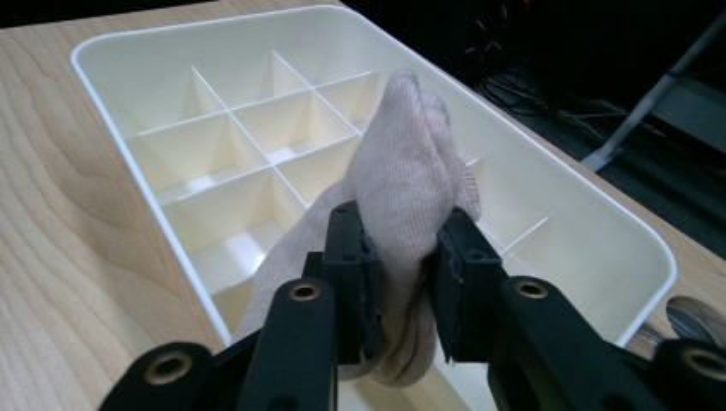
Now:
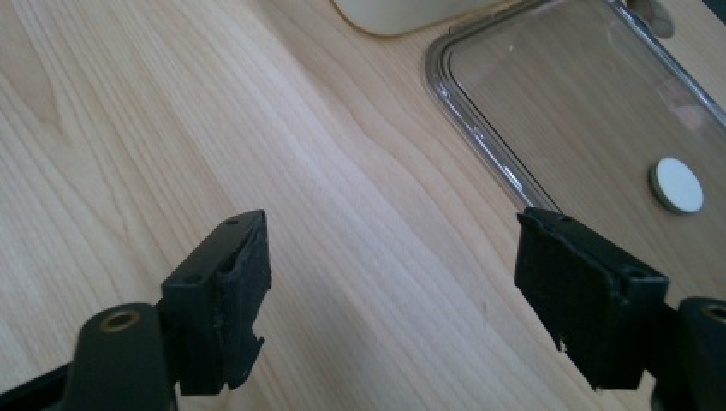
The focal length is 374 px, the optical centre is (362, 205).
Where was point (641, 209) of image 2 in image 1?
out of view
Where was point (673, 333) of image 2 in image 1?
on the gripper
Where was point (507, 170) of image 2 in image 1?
out of view
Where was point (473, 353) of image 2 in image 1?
out of view
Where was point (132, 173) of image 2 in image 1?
out of view
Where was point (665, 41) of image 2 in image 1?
out of view
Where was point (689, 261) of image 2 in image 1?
out of view
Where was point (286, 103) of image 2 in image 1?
out of view
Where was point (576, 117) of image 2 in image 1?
out of view
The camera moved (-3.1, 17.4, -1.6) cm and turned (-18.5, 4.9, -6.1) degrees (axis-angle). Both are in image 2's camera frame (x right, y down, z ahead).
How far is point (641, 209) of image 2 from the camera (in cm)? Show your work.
Match in image 1: out of view, so can't triangulate
Depth by eye ≈ 21.4 cm
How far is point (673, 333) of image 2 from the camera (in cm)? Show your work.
Match in image 1: it moves with the camera, so can't triangulate
Depth by eye ≈ 6.3 cm
